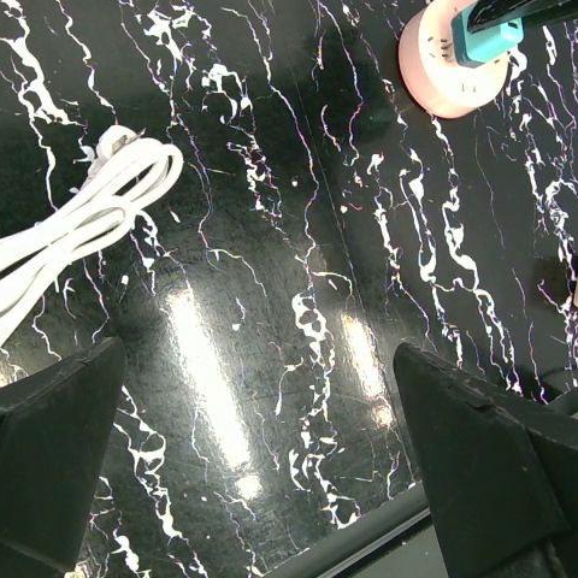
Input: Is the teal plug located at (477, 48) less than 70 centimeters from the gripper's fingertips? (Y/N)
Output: Y.
